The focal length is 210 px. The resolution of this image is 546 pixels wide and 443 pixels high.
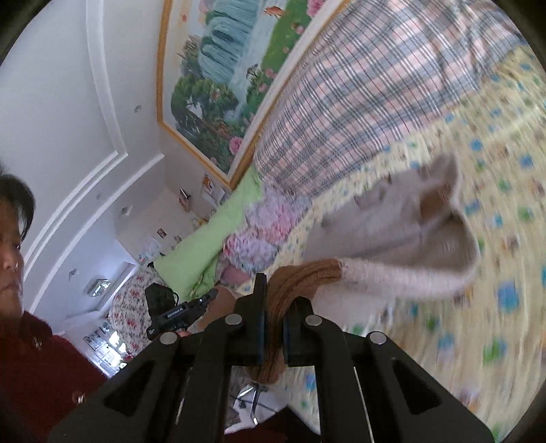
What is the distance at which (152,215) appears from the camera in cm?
294.8

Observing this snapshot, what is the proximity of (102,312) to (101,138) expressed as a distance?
4390mm

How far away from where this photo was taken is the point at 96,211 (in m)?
1.83

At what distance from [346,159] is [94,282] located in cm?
451.1

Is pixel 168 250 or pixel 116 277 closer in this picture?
pixel 168 250

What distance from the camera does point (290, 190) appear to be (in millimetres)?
980

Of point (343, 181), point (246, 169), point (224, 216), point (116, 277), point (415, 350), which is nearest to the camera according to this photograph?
point (415, 350)

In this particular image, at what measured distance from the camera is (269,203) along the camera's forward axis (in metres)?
0.98

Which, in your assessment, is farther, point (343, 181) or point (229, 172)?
point (229, 172)

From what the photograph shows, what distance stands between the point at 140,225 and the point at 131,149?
1.50 metres

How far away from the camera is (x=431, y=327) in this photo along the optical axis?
0.541 ft

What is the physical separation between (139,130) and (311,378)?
220.8cm

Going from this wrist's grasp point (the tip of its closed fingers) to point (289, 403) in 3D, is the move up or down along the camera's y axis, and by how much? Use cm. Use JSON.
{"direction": "down", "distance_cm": 26.5}

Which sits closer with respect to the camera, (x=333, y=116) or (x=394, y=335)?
(x=394, y=335)

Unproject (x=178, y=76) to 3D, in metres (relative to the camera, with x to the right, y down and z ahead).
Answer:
(-0.651, -1.046, 1.102)

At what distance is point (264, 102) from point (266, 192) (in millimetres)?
478

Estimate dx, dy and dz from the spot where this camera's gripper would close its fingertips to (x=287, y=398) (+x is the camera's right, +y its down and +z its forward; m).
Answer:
(0.027, 0.263, 0.142)

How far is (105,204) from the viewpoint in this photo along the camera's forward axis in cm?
190.1

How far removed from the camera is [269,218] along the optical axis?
3.092 ft

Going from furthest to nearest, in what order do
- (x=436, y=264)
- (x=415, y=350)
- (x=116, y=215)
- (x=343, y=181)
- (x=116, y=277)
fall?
(x=116, y=277)
(x=116, y=215)
(x=343, y=181)
(x=436, y=264)
(x=415, y=350)

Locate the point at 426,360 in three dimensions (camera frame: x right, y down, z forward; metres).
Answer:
(0.163, 0.143, 0.141)

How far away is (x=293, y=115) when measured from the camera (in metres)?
0.67

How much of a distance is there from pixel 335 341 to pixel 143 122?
7.168 feet

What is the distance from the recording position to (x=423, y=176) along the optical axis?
0.36 meters

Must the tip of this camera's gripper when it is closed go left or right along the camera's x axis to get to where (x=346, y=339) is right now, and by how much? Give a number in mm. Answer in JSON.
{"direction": "right", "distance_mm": 29}

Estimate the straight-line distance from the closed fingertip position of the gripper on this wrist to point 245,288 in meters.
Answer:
0.76

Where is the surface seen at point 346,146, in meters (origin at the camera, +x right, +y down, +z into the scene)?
(0.252, -0.264, 0.637)
